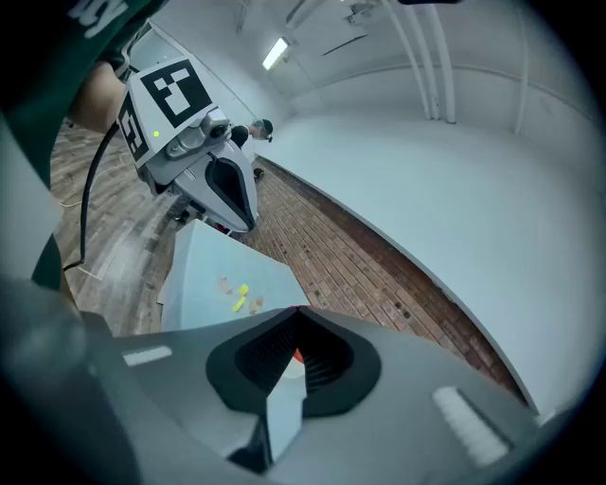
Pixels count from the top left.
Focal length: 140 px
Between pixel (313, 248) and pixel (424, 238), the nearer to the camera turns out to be pixel (424, 238).
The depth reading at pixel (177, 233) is 28.8 in.
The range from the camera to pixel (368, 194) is 37.6 in.
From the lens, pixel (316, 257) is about 44.8 in away.
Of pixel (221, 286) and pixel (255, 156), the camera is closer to pixel (221, 286).
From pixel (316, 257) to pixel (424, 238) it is 29.6 in.
